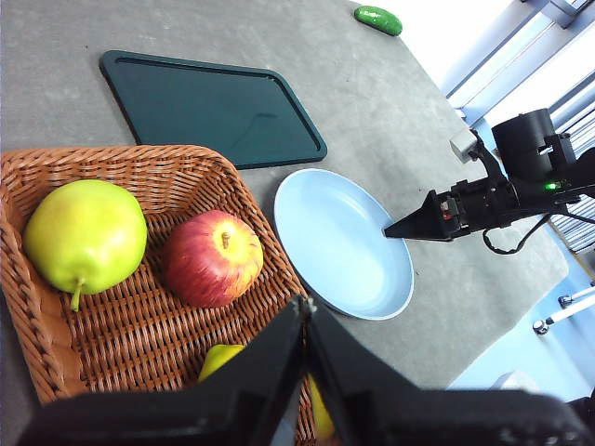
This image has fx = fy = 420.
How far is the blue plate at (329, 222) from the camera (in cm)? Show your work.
Actual size ≈ 20.1 cm
Edges: (293, 173), (394, 315)
Size in pixels = √((394 - 293)² + (315 - 173)²) = 174 px
Depth = focal length · actual size / size in pixels = 420 · 20.1 / 174 = 48.5 cm
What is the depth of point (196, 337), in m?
0.33
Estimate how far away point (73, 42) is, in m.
0.45
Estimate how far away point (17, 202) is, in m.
0.28
